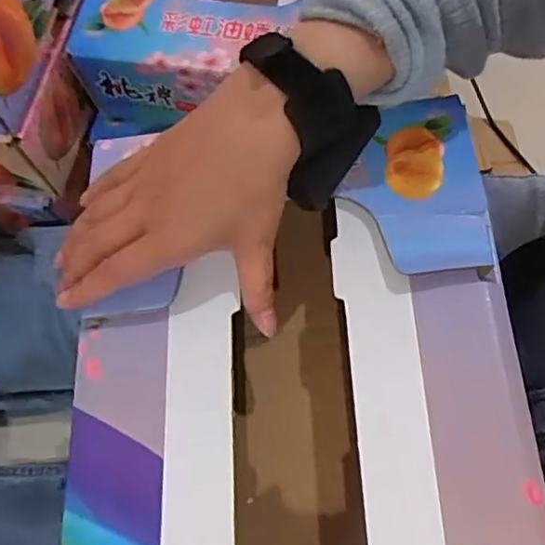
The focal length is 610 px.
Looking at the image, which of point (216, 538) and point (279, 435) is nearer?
point (216, 538)

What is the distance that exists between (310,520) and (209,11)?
1.275 feet

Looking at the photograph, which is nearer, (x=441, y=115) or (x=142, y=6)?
(x=441, y=115)

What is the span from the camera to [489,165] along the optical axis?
2.102 ft

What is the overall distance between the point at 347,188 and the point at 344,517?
20.4cm

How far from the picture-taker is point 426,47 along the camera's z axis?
29.7 centimetres

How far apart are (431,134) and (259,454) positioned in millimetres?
239

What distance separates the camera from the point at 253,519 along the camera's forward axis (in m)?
0.41

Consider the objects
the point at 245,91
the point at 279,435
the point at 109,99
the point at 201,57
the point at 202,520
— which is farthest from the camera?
the point at 109,99

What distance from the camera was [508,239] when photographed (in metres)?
0.42

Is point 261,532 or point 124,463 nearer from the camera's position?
point 124,463

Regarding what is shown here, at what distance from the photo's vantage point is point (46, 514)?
52.0 cm

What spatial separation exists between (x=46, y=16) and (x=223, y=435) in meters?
0.35

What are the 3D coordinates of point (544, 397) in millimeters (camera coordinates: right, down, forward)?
(161, 73, 355)

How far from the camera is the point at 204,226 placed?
0.33 metres

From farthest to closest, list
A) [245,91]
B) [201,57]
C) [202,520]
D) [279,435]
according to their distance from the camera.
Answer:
[201,57]
[279,435]
[202,520]
[245,91]

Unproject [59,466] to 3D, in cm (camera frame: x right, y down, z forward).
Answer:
(-18.7, 17.0, 57.9)

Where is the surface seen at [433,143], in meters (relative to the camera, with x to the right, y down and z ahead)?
(0.102, -0.082, 0.374)

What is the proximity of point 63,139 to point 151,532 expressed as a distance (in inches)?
13.40

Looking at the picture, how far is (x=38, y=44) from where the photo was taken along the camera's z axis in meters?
0.47

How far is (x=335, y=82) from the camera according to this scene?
11.85 inches

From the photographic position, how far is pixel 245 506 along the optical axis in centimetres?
41.1

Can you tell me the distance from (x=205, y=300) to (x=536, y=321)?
21.0 centimetres
